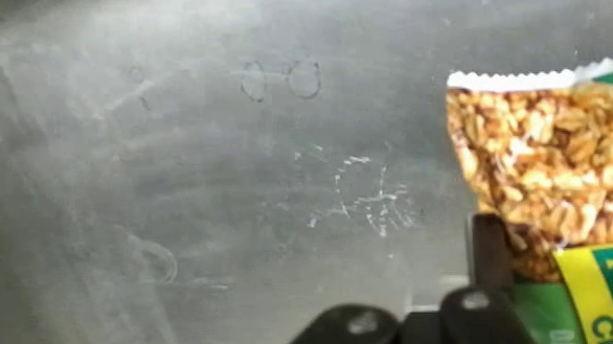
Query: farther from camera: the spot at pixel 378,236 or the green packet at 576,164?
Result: the spot at pixel 378,236
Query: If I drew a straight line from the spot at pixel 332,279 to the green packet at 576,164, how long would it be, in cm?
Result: roughly 23 centimetres
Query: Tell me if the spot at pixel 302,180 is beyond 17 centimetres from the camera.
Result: yes
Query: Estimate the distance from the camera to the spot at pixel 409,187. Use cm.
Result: roughly 34 centimetres
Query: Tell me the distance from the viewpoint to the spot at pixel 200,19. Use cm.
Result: roughly 34 centimetres
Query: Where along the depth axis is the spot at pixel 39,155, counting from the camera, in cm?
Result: roughly 39 centimetres
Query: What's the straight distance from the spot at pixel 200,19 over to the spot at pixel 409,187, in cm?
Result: roughly 12 centimetres
